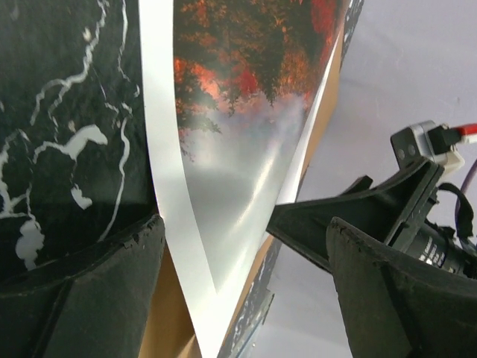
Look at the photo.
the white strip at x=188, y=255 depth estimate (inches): 7
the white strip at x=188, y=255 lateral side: left
